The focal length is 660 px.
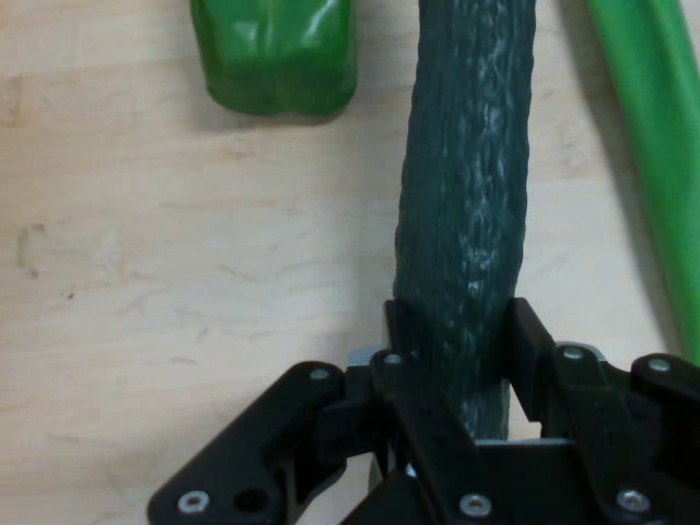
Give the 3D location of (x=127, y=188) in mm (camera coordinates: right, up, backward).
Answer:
(-86, 28, -257)

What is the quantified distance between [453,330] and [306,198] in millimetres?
98

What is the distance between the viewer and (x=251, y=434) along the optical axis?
12.3 centimetres

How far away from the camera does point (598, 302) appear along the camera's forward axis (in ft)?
0.788

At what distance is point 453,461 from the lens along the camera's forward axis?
0.339ft

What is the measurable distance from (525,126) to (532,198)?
7.2 cm

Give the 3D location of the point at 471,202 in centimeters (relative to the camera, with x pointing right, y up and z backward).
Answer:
(3.3, 1.6, -17.8)

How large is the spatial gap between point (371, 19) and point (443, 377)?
0.530 feet

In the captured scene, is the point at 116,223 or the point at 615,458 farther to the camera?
the point at 116,223

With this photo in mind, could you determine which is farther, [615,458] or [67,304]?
[67,304]

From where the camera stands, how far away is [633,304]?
24.0cm

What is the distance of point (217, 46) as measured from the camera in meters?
0.223

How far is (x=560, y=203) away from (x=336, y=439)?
148 mm

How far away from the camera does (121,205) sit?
255 millimetres

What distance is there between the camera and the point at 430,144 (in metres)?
0.183

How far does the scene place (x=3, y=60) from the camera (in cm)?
27.4

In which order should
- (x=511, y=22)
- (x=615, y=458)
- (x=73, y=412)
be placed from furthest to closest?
1. (x=73, y=412)
2. (x=511, y=22)
3. (x=615, y=458)

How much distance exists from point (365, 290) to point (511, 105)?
0.302 ft

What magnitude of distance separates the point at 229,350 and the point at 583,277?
132 mm

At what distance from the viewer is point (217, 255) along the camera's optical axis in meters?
0.249

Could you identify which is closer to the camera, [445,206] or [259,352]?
[445,206]

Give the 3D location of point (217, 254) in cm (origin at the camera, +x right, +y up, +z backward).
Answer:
(-5.0, 0.3, -24.9)

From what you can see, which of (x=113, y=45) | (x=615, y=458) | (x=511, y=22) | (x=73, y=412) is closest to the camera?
(x=615, y=458)
